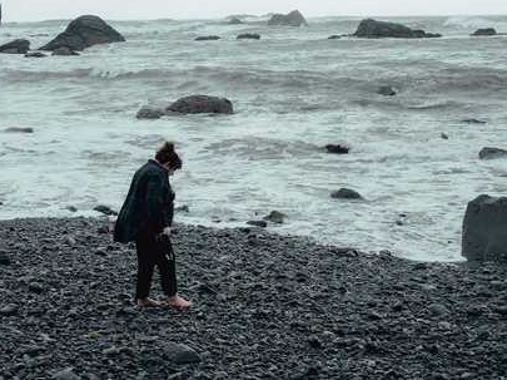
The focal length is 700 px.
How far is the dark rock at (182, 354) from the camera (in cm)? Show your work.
Edges: (163, 352), (201, 356)
Actual size ≈ 28.8 cm
Apparent size = √((201 - 163)² + (356 - 352)²) = 38 px
Depth = focal length · actual size / apparent size = 700 · 28.8 / 38 = 530.5 cm
